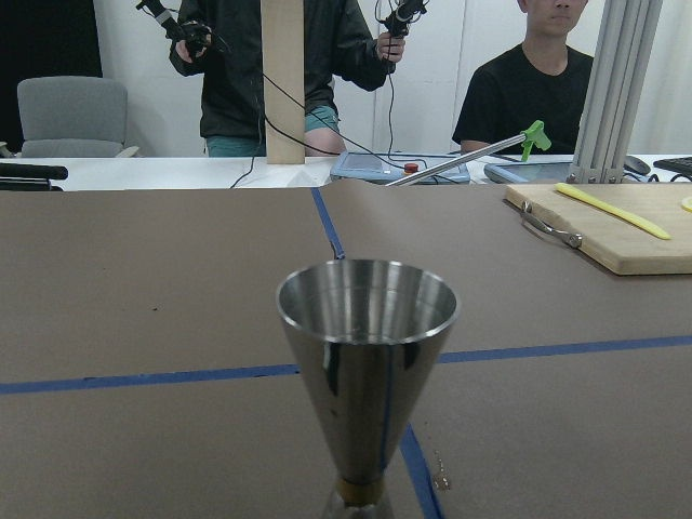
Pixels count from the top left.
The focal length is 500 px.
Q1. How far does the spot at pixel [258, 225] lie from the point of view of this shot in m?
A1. 0.525 metres.

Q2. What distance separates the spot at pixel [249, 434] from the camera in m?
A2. 0.248 metres.

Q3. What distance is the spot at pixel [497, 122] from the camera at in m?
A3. 1.508 metres.

